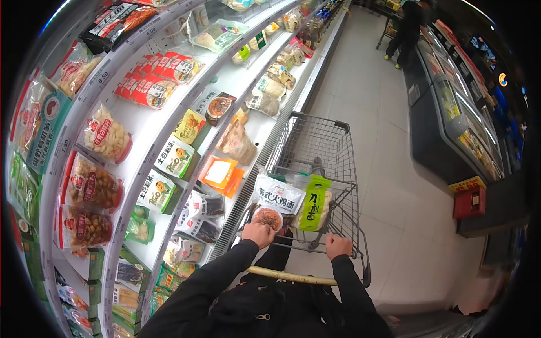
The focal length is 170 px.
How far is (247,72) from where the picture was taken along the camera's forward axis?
0.90m

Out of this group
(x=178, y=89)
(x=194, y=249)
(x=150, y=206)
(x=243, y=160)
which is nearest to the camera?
(x=178, y=89)

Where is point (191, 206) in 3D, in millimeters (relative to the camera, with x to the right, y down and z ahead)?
(-417, 198, 822)

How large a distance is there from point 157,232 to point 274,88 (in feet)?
3.78

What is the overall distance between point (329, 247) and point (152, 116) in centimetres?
73.1

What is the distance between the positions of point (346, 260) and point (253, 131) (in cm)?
97.6

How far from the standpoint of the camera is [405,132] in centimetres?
166.2

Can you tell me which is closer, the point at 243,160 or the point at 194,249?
the point at 194,249

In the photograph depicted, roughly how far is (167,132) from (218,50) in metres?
0.36

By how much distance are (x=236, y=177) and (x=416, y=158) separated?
121.46 inches

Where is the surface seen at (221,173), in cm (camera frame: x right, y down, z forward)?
(-26.2, 2.3, 88.7)

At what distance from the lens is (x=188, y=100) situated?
47.3cm

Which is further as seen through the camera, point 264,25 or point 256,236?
point 264,25

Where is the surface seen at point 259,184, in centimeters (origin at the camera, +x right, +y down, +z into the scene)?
(-4.7, 6.2, 67.4)

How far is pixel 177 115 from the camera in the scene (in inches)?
18.07

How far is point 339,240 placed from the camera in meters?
0.52

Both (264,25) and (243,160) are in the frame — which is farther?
(243,160)

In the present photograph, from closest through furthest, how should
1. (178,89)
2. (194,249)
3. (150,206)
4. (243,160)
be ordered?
(178,89), (150,206), (194,249), (243,160)

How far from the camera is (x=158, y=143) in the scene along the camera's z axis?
424mm

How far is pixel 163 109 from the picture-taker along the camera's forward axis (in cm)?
44.0

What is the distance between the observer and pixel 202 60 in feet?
1.67

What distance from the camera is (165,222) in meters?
0.62

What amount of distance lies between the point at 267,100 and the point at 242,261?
3.288ft
